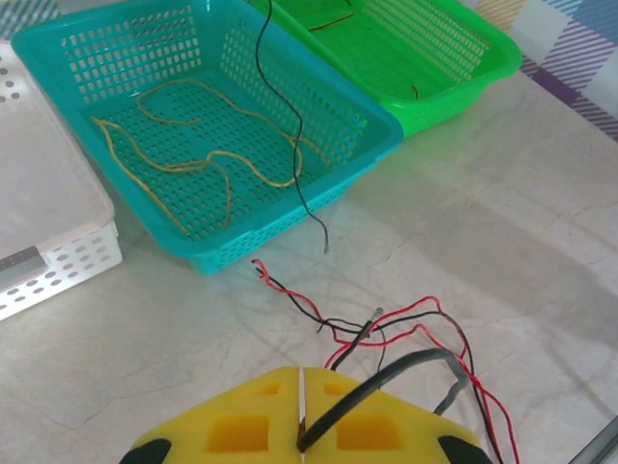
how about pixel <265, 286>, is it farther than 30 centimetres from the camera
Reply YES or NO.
YES
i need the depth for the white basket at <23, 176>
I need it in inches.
about 17.6 inches
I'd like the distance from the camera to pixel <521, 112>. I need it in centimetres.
about 65.1 centimetres
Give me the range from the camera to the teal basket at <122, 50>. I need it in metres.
about 0.507 metres
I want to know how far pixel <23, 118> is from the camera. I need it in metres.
about 0.494 metres
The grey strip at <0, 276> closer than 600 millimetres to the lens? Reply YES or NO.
YES
